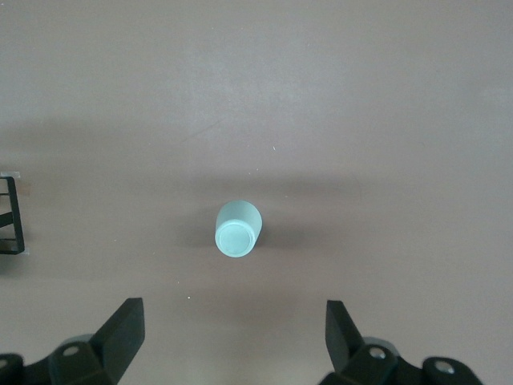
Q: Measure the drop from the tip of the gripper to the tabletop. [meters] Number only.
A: 0.348
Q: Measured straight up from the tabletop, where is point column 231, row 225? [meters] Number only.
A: 0.087
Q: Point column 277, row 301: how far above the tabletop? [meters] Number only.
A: 0.000
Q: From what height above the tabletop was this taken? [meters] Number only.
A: 0.495
